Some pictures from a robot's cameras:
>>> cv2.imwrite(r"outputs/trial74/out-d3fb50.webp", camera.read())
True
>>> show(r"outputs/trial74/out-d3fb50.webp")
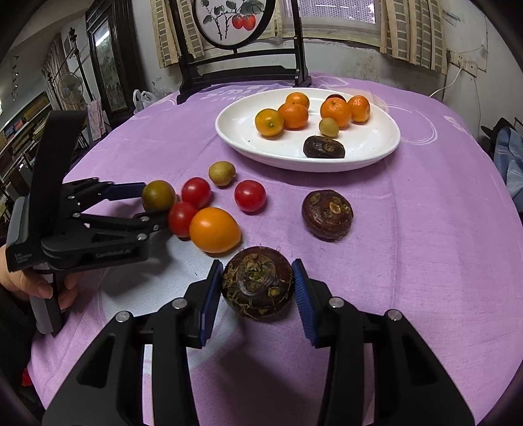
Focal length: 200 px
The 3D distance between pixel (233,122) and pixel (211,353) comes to 287 mm.
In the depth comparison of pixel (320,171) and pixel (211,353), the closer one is pixel (211,353).
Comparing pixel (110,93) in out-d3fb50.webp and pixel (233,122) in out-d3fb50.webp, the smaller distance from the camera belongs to pixel (233,122) in out-d3fb50.webp.
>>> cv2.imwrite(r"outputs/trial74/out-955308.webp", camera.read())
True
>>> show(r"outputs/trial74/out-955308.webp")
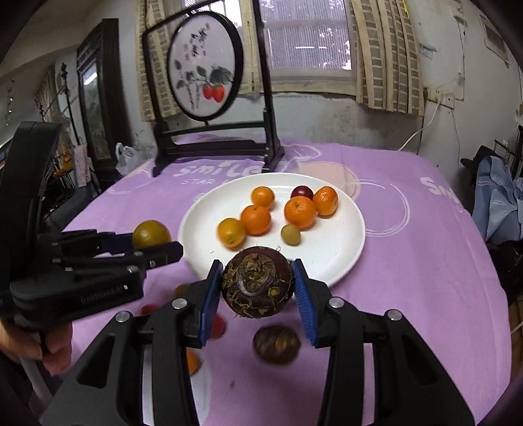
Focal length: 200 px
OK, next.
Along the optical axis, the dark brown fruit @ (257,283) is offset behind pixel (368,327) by 39 mm.
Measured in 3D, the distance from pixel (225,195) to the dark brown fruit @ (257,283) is 266 mm.
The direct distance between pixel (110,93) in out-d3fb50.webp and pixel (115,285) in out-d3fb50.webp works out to 1890 mm.
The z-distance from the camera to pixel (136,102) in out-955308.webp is 1167 mm.
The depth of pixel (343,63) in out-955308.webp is 727 mm.
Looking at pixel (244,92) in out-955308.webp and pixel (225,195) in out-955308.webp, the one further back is pixel (244,92) in out-955308.webp.
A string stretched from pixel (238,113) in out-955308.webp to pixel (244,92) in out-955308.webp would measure 129 mm.
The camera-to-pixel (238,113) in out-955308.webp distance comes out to 1041 mm.
